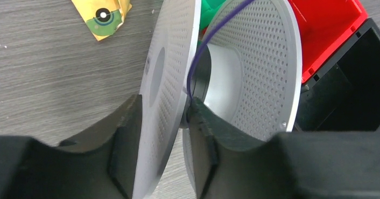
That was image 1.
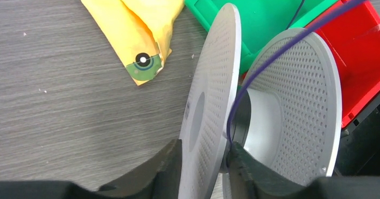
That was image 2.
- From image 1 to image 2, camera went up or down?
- up
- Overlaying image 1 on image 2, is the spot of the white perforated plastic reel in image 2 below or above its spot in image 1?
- below
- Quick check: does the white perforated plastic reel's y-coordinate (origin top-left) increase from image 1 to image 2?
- yes
